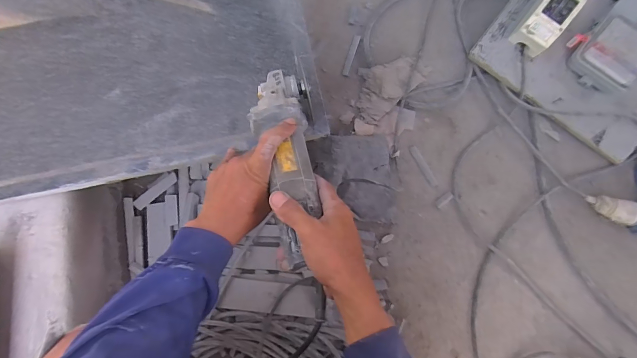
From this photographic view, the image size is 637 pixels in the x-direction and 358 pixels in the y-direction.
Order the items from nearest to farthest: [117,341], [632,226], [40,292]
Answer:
1. [117,341]
2. [40,292]
3. [632,226]

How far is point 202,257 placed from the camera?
35.6cm

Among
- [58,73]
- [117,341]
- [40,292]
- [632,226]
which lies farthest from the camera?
[632,226]

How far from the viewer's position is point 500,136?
758mm

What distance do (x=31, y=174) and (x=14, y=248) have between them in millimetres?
116

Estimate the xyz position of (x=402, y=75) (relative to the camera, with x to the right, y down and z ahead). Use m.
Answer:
(0.192, -0.238, 0.781)

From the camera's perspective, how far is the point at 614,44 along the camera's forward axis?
681 mm

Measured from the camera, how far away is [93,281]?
22.12 inches

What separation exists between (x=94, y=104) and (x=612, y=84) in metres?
0.974

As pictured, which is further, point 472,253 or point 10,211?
point 472,253

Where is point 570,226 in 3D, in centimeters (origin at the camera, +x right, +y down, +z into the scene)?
(52.7, 10.0, 71.1)

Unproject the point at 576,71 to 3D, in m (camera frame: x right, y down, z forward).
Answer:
(0.548, -0.229, 0.721)

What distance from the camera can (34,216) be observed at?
52.7 centimetres

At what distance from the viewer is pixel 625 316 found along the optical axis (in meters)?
0.671

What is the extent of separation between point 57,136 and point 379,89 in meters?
0.613

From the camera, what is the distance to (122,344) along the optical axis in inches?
11.59

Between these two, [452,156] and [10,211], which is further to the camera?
[452,156]

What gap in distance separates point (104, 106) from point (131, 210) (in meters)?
0.252

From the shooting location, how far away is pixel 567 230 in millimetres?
709

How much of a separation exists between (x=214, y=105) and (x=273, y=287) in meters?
0.360

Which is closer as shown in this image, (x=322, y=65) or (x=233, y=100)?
(x=233, y=100)

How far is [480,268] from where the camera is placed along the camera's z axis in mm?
700

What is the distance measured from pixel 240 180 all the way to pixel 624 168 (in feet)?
2.735
